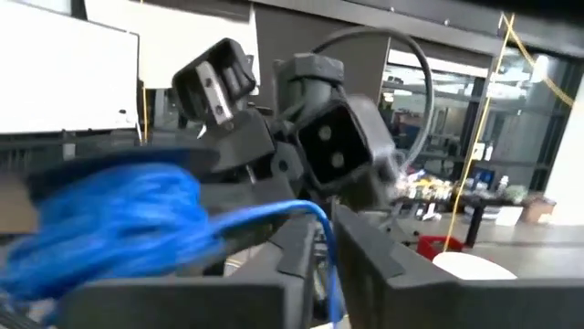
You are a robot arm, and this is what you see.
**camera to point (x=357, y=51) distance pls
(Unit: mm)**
3300 millimetres

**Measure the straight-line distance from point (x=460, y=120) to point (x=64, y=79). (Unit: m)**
4.31 metres

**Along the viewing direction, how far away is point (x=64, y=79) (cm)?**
221 centimetres

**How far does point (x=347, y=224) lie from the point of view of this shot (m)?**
0.09 metres

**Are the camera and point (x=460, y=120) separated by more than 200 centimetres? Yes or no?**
Yes

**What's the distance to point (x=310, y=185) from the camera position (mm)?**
183 millimetres

